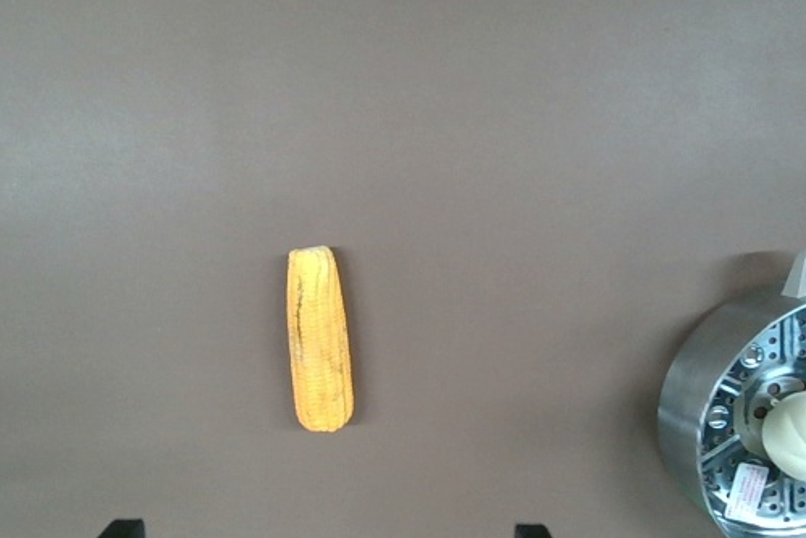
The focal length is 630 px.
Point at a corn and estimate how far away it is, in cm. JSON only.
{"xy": [317, 328], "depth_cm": 50.4}
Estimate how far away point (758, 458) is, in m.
0.562
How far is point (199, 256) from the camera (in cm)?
54.1
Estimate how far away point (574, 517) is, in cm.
57.4
